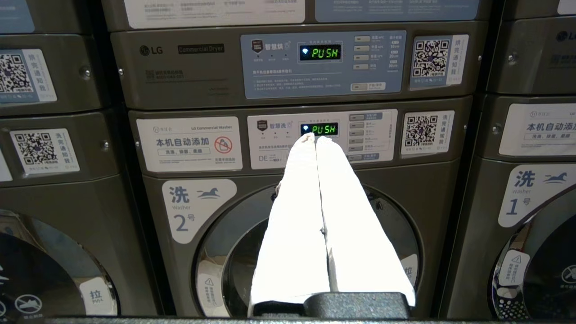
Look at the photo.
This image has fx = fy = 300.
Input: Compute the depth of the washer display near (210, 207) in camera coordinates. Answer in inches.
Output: 23.7 in.
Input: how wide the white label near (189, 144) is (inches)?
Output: 4.1 in.
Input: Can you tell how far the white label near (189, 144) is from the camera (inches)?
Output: 21.7 in.
